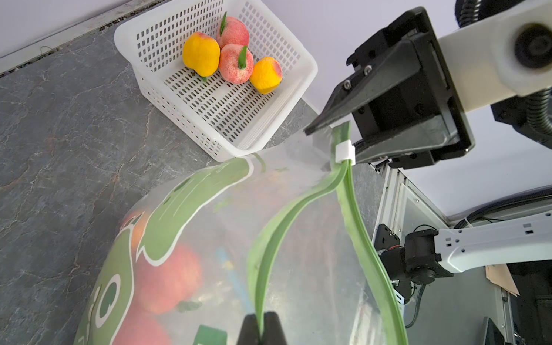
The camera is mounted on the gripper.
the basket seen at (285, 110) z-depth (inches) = 18
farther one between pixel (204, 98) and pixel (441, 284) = pixel (441, 284)
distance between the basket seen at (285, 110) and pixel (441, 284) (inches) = 24
